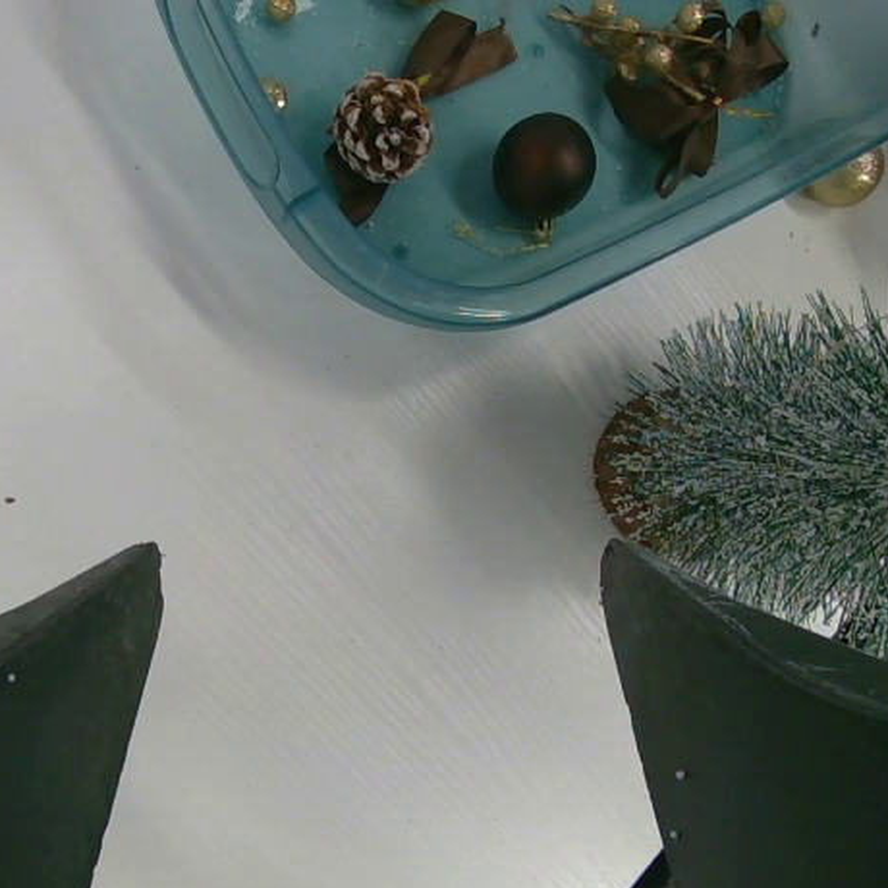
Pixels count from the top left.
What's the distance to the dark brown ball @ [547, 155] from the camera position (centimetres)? 33.7 cm
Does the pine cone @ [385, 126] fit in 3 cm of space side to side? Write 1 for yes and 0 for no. 0
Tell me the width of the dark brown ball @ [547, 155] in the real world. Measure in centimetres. 4.7 cm
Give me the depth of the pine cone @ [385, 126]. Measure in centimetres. 32.7 cm
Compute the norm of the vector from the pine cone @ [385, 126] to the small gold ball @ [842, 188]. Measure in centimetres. 26.2 cm
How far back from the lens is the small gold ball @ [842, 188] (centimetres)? 40.8 cm
